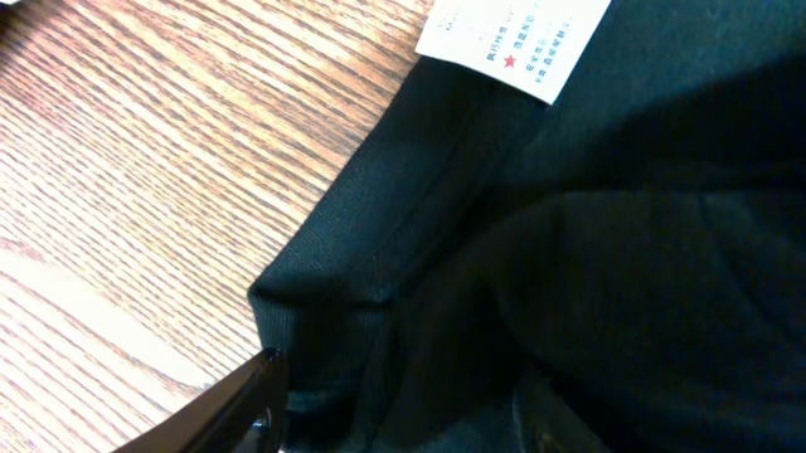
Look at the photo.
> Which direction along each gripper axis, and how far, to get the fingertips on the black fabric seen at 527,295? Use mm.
27 to the right, 21 up and 1 forward
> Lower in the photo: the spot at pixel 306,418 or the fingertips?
the spot at pixel 306,418
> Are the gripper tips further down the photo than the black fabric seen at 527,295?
yes
